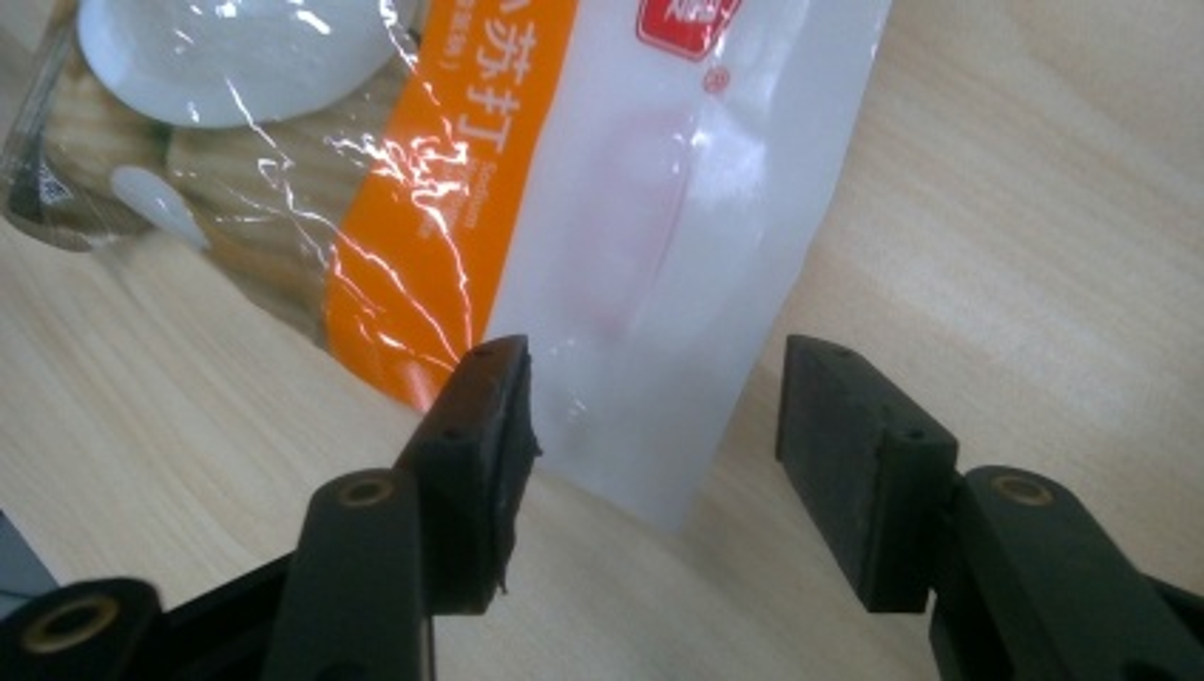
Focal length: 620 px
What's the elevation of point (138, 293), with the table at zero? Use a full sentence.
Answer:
Relative to the table, the height of point (138, 293) is 0 millimeters.
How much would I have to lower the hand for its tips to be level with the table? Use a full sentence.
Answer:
The tool tip's height over the table is 19 millimeters.
